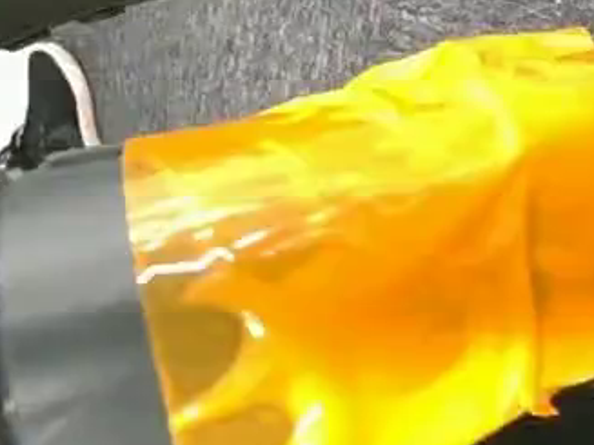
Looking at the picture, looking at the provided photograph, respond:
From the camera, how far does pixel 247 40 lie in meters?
0.880

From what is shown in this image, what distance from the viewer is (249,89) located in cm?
89.4

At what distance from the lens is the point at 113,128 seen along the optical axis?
3.550ft

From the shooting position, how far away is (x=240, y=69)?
0.896m

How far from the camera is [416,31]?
72.7cm

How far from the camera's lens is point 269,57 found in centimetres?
86.2

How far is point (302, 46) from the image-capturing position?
32.62 inches
